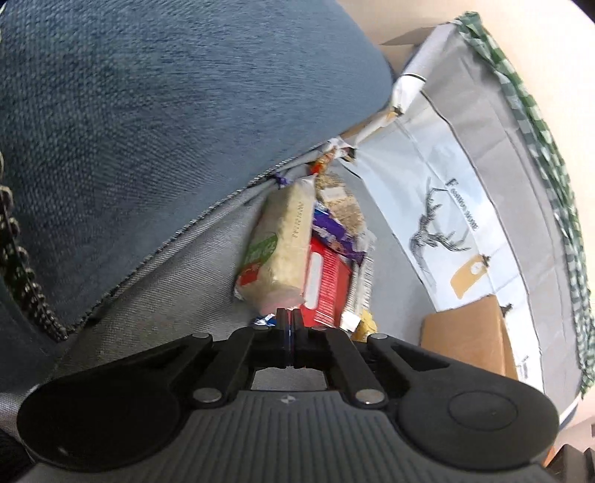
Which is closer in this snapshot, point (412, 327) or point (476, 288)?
point (412, 327)

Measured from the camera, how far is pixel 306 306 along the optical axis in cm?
20.8

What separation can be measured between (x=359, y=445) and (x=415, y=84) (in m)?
0.529

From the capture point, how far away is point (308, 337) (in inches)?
4.14

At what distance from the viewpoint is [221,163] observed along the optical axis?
0.088 metres

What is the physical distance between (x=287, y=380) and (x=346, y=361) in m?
0.130

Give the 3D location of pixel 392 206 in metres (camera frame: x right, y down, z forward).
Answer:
(0.196, -0.081, 0.500)

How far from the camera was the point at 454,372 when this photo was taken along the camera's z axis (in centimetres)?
6.2

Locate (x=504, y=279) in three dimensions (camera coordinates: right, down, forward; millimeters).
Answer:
(537, 77, 537)

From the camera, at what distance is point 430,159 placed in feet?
1.654

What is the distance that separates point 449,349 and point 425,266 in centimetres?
23.1

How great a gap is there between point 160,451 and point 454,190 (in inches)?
24.85

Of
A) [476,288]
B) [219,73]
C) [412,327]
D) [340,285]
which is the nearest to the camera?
[219,73]

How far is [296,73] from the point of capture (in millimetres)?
92

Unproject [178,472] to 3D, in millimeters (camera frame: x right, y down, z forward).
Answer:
(-19, 39, 34)

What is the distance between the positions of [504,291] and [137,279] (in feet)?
2.491

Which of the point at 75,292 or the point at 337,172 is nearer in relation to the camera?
the point at 75,292

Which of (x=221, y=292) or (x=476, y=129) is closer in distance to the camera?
(x=221, y=292)

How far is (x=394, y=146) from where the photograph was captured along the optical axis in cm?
50.9

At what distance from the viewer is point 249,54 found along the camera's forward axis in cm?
6.4

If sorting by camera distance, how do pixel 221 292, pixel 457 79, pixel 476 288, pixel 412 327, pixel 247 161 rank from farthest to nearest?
pixel 476 288, pixel 457 79, pixel 412 327, pixel 221 292, pixel 247 161

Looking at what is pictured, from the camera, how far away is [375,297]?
0.326 metres

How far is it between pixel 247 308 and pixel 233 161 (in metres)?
0.119
